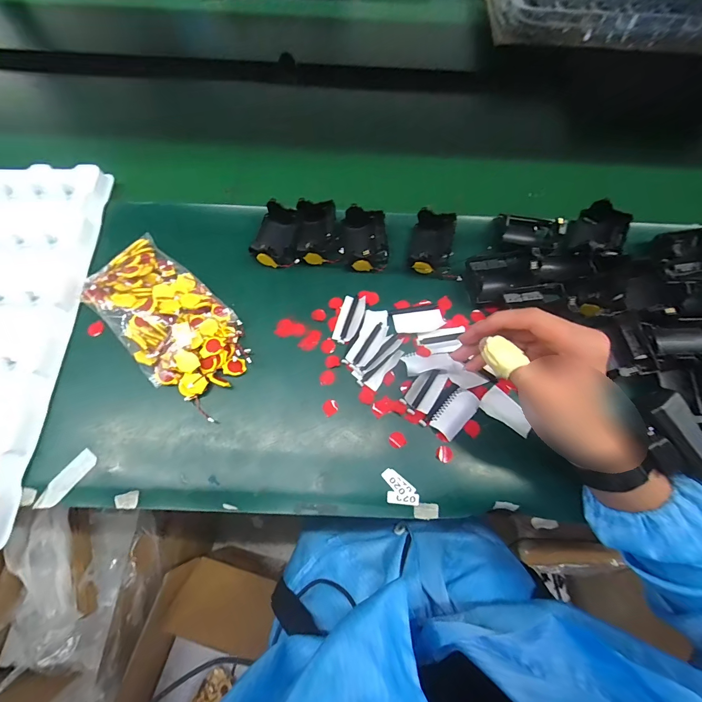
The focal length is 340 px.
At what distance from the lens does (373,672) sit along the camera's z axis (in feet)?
0.780

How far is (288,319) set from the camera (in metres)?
0.398

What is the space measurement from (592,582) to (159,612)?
0.895 metres

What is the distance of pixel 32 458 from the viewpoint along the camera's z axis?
33.4cm

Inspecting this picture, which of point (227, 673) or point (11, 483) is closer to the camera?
point (11, 483)

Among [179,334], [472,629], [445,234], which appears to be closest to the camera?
[472,629]

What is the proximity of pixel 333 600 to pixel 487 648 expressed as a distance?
0.211 metres

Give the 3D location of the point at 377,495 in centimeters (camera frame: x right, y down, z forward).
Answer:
(2.6, 14.1, 33.5)

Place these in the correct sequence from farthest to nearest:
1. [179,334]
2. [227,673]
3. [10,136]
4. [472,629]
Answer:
[227,673], [10,136], [179,334], [472,629]

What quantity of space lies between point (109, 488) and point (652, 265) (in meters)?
0.626

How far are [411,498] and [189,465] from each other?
21.9 cm

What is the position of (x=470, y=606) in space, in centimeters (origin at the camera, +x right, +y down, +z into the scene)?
(13.3, 28.4, 38.3)

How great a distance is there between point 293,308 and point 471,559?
386mm

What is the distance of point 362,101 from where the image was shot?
56.6cm

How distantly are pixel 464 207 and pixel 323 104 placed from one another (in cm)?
31.9

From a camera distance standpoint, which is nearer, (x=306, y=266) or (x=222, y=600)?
(x=306, y=266)

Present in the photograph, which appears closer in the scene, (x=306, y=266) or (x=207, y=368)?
(x=207, y=368)

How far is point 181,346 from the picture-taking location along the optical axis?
13.91 inches

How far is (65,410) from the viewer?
13.81 inches

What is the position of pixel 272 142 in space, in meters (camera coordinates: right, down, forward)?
(-0.153, -0.410, 0.676)

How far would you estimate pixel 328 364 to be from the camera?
378 millimetres

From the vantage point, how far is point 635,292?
378 mm

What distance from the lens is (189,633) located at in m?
0.613
